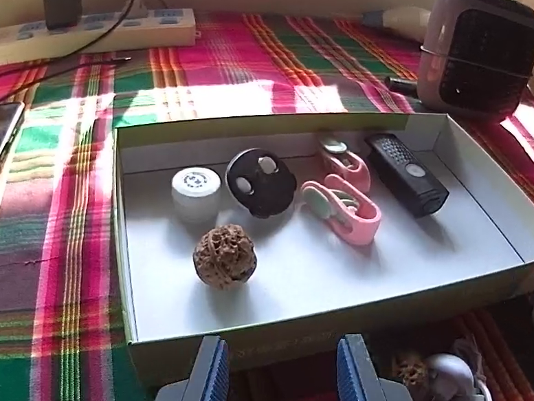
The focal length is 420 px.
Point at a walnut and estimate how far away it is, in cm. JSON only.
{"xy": [225, 258], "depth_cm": 18.5}
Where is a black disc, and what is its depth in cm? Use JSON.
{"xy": [262, 183], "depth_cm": 23.7}
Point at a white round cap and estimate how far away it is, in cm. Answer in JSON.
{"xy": [196, 194], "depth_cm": 22.0}
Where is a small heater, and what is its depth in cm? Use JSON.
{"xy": [482, 48], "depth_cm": 32.9}
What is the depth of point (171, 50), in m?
0.41
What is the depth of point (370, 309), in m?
0.17
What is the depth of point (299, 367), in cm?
18.2
